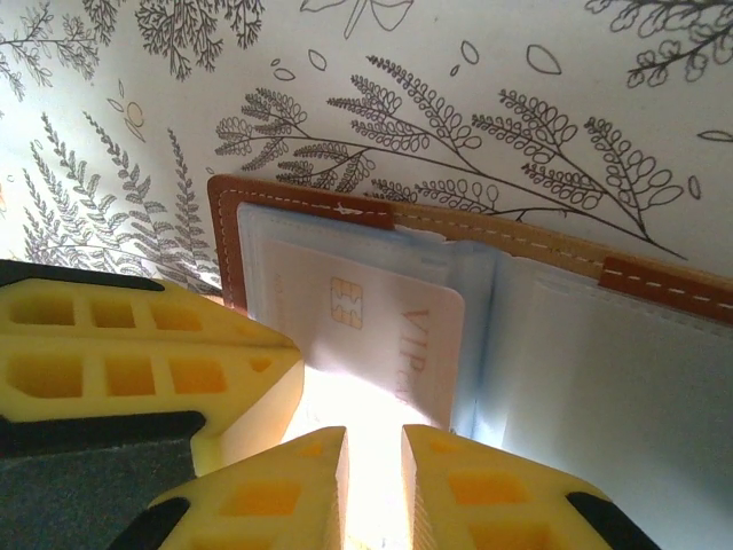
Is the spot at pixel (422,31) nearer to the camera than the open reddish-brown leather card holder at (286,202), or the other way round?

the spot at pixel (422,31)

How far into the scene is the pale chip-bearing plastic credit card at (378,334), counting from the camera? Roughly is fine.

100 millimeters

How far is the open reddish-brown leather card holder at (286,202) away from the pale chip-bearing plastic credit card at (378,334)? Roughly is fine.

41 millimeters

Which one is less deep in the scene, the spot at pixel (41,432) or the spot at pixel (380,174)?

the spot at pixel (41,432)

